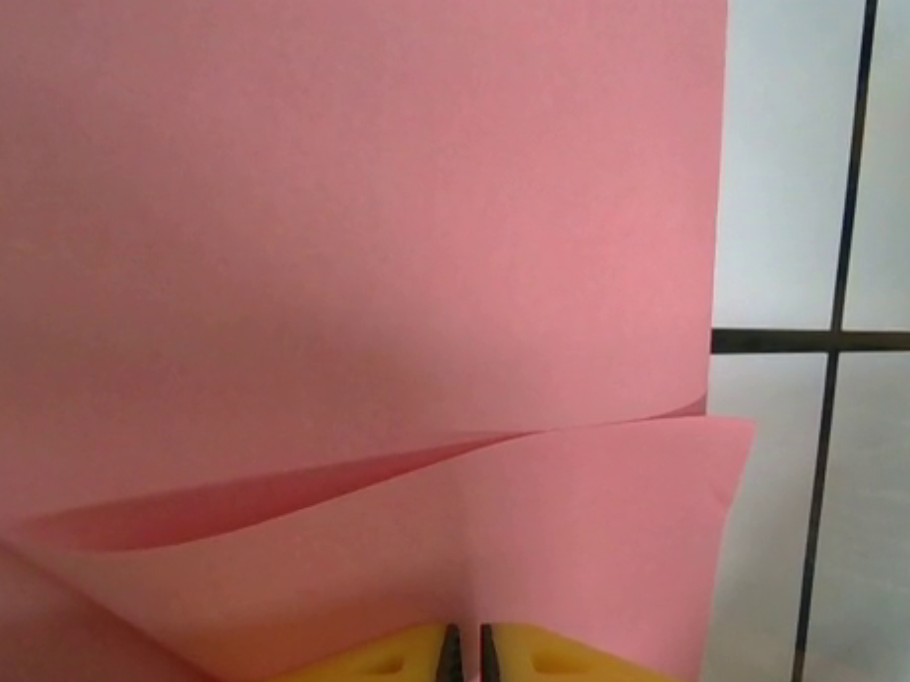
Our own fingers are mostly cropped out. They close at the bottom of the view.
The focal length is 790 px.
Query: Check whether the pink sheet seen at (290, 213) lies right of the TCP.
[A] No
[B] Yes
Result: A
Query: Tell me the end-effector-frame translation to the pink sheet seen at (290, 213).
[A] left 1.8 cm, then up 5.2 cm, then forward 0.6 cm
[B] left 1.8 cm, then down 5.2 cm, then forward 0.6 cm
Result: A
